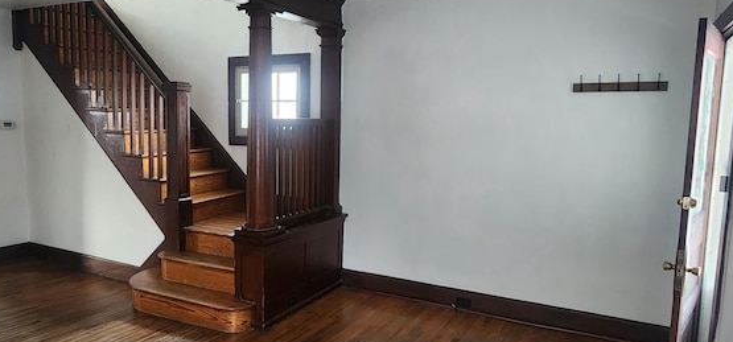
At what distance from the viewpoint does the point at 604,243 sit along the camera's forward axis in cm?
351

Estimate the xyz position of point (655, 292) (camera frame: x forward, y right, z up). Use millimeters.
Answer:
(3403, 1895, -797)

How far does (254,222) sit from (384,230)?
1190 millimetres

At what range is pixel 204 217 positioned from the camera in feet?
14.7

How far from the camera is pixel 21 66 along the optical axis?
17.1 ft

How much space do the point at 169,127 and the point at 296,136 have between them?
100 centimetres

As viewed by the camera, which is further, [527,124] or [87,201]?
[87,201]

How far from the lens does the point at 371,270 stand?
14.5 ft

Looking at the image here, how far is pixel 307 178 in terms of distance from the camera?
13.6 ft

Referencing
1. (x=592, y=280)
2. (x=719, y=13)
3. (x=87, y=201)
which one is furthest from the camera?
(x=87, y=201)

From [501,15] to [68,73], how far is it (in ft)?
12.8

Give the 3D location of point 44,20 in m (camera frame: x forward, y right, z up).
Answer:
(4.96, -3.06, 1.43)

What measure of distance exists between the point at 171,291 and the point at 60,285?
1.42m

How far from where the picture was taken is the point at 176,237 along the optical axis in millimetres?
4205

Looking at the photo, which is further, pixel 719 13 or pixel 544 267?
pixel 544 267

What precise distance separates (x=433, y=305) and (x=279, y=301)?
48.0 inches

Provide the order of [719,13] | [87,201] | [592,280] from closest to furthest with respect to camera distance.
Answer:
[719,13]
[592,280]
[87,201]

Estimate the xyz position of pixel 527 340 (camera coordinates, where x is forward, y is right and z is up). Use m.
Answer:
(3.49, 1.09, -1.14)

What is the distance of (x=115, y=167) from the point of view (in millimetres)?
4568

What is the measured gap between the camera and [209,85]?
507 centimetres

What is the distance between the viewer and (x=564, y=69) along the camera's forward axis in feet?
11.6

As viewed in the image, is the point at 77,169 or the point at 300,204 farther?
the point at 77,169

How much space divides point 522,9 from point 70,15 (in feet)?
13.2
